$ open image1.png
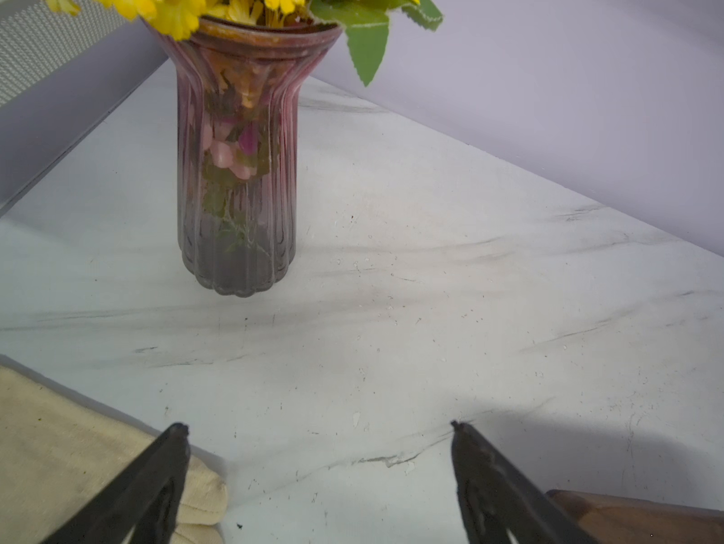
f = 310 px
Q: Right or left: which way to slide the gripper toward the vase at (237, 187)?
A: It's left for the vase at (237, 187).
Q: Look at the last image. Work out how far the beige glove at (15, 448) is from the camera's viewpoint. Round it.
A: About 20 cm from the camera.
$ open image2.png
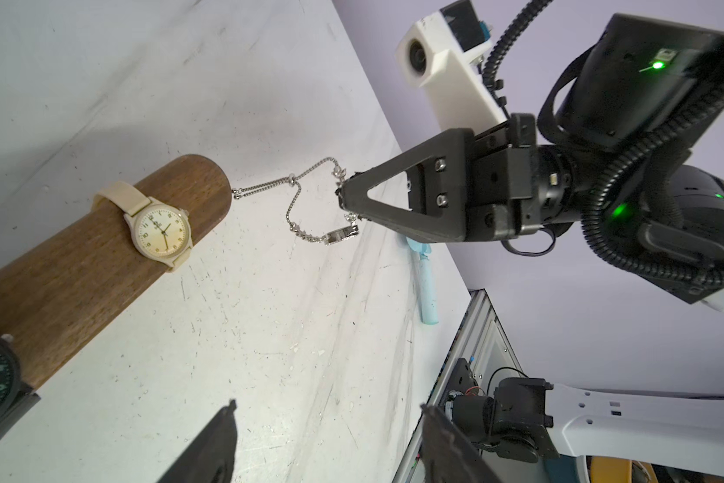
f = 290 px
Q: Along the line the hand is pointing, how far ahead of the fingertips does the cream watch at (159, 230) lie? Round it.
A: 10 cm more.
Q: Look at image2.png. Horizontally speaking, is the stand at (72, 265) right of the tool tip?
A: nope
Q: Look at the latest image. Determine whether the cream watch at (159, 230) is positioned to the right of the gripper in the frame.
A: nope
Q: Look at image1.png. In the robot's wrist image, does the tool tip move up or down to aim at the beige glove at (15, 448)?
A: It has to go down to point at the beige glove at (15, 448).
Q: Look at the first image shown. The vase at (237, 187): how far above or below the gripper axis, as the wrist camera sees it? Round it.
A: A correction of 5 cm up.
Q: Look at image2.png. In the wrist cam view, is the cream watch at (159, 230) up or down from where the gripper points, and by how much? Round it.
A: Go 2 cm up.
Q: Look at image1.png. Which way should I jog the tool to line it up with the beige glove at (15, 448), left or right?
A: Looks like left.
